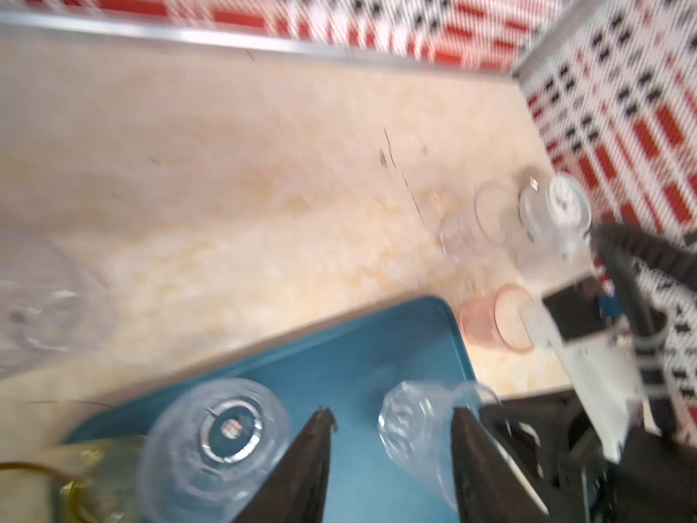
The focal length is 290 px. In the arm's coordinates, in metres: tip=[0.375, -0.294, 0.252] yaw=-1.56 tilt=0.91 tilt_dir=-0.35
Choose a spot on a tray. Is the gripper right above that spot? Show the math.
Tray: at (337, 369)
Where the gripper would land: (294, 393)
Offset right in the picture: about 0.042 m
Offset up in the picture: about 0.022 m
Picture right, in the arm's axes = (cos(yaw), sin(yaw)) = (cos(-1.56), sin(-1.56)) = (0.011, -1.000)
Picture up, in the arm's axes = (-sin(yaw), cos(yaw)) = (1.000, 0.011)
Move = offset right * picture right + offset up * picture up = 0.042 * (0.011, -1.000) + 0.022 * (1.000, 0.011) = (0.022, -0.042) m
Goal = tip + move = (0.375, -0.294) + (0.022, -0.042) = (0.397, -0.336) m
Distance to move = sqrt(0.022^2 + (-0.042)^2) = 0.047 m
Lined up (within 0.02 m)? 0.047 >= 0.02, so no
